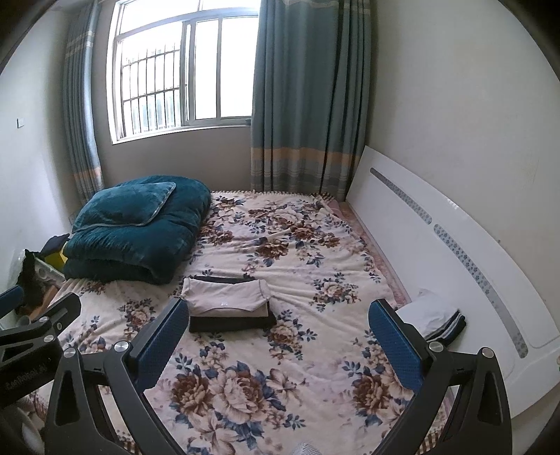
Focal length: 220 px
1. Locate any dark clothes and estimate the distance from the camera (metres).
(231,324), 0.66 m
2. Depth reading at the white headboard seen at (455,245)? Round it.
I'd say 0.58 m.
